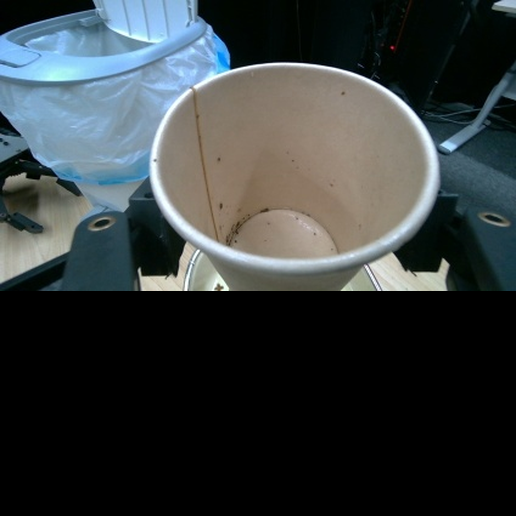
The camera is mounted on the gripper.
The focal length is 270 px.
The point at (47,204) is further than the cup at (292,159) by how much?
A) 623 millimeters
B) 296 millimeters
B)
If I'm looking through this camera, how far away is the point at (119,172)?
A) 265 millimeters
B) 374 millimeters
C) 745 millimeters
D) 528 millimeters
A)
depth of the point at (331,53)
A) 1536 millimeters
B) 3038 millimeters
A)
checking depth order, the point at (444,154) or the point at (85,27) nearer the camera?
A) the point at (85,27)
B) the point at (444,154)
A)
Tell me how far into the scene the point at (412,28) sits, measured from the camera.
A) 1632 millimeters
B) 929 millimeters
A)
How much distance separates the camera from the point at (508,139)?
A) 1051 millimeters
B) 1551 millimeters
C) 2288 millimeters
B)
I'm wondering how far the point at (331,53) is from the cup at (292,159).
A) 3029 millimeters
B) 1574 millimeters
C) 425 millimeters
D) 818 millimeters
B)
